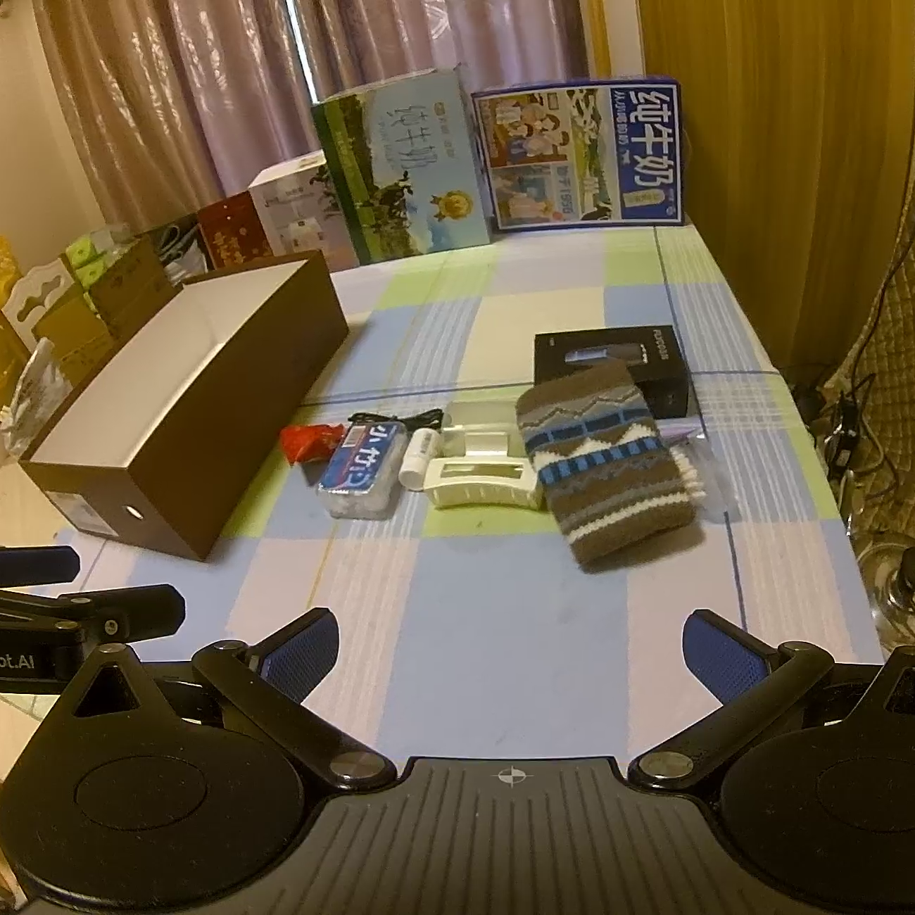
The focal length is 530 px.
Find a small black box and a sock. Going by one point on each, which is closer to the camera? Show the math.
Small black box: at (651, 350), depth ≈ 42.1 cm
Sock: at (616, 487), depth ≈ 33.5 cm
Depths: 33.5 < 42.1
Closer: sock
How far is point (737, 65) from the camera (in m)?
0.542
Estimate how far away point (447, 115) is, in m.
0.550
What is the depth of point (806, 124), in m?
0.594
